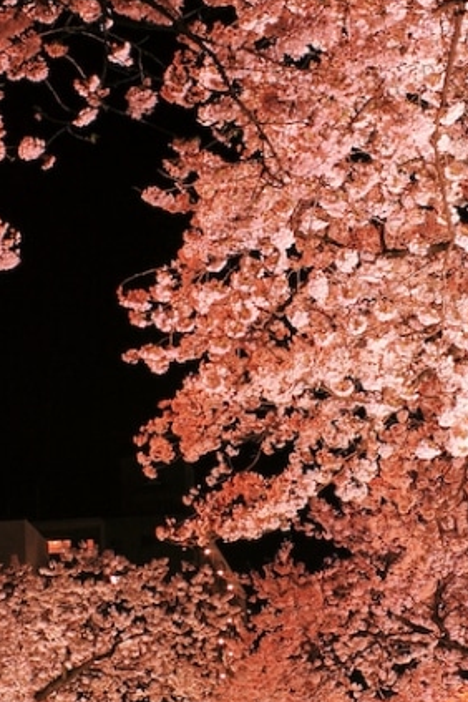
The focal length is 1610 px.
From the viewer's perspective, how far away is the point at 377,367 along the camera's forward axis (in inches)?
579

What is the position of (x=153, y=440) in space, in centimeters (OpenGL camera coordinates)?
(-81, -91, -1645)

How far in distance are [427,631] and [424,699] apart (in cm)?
230

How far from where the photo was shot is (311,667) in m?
42.6

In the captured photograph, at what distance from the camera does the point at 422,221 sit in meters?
13.9

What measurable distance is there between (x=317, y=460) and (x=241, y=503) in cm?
109

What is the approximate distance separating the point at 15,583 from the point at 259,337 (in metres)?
24.3

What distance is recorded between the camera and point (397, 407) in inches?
598

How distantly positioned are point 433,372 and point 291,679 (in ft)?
94.5

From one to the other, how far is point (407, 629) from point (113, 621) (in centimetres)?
701

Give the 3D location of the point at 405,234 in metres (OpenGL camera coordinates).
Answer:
(1.51, 1.02, -14.05)

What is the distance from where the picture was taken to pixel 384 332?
1433 centimetres

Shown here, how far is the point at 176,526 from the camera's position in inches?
890

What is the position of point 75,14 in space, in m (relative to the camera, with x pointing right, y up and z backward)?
(-1.22, 2.62, -12.67)

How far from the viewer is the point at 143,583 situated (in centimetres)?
3898

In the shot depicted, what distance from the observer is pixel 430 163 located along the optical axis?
13.6m

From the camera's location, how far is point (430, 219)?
13.9m
